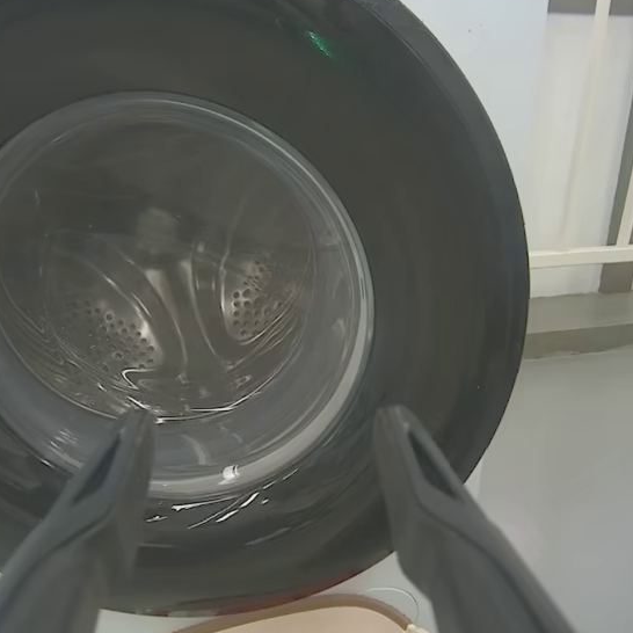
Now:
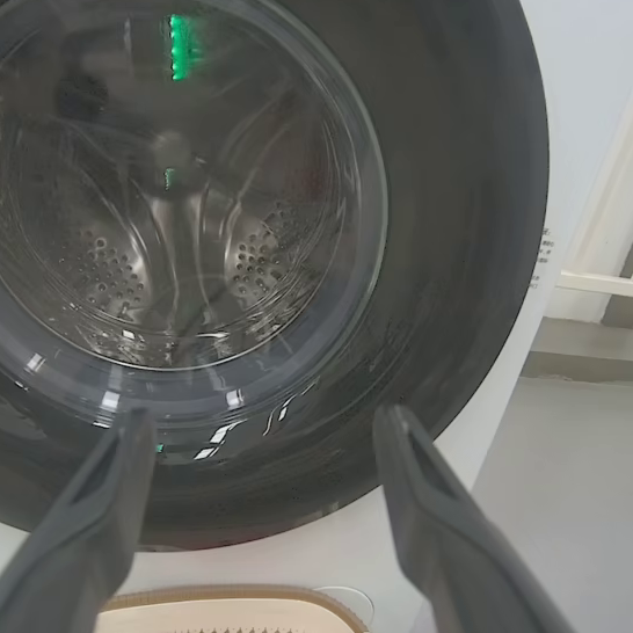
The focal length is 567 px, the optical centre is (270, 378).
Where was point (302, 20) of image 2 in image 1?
[244, 105]
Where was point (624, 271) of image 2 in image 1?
[609, 239]
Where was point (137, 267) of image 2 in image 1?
[145, 331]
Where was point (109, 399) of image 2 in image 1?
hidden
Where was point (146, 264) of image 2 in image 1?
[152, 328]
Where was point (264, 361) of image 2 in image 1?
[277, 391]
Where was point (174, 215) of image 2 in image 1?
[169, 280]
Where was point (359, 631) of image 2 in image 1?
[404, 624]
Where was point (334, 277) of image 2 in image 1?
[317, 307]
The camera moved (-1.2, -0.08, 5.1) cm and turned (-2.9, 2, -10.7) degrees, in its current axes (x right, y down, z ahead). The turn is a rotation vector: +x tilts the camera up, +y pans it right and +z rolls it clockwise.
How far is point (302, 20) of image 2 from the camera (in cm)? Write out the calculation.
Match in image 1: (244, 105)
Lens distortion: too large to triangulate
Depth ≈ 30.9 cm
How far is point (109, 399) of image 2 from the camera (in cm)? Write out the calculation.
Match in image 1: hidden, so can't triangulate
Depth ≈ 44.3 cm
